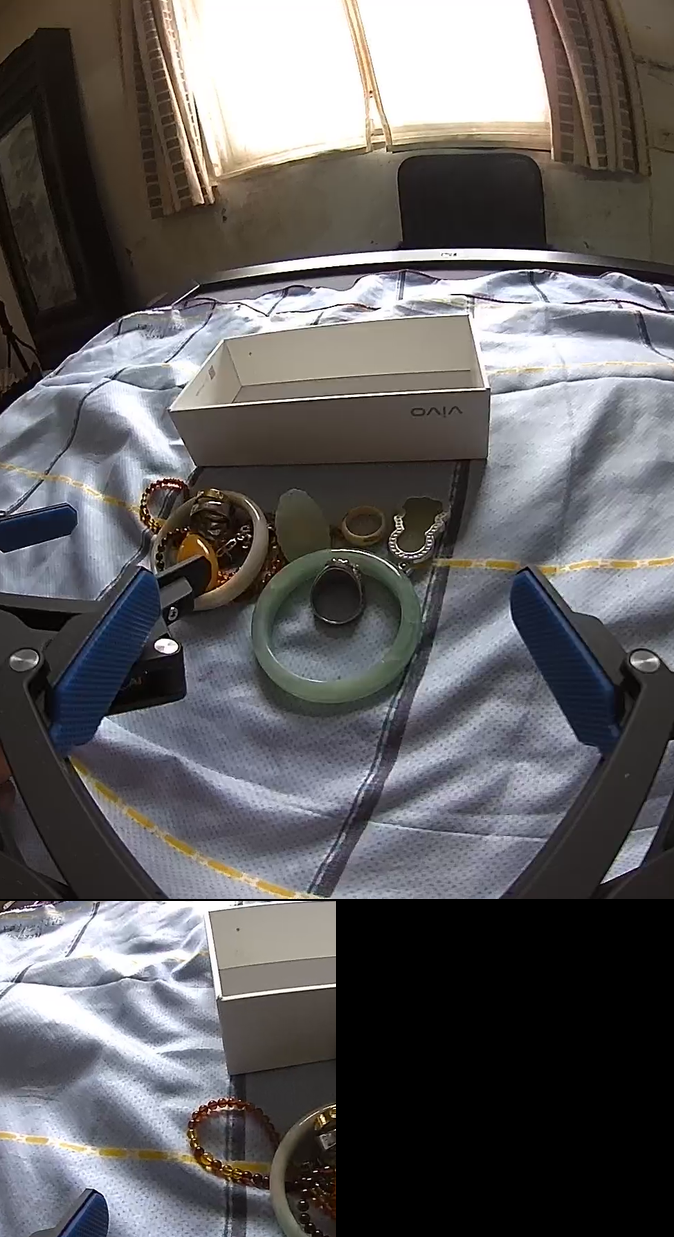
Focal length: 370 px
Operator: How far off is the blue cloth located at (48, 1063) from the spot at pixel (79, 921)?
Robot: about 23.7 centimetres
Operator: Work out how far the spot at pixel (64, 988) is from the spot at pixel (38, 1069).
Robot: about 7.4 centimetres
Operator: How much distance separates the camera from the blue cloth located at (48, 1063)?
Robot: about 20.0 centimetres
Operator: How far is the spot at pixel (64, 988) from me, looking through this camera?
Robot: about 25.0 centimetres
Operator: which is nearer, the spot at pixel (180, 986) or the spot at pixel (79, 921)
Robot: the spot at pixel (180, 986)
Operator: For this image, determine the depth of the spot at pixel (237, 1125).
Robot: about 15.5 centimetres
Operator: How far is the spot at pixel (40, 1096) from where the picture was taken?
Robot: about 19.4 centimetres
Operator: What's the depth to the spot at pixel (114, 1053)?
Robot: about 18.8 centimetres
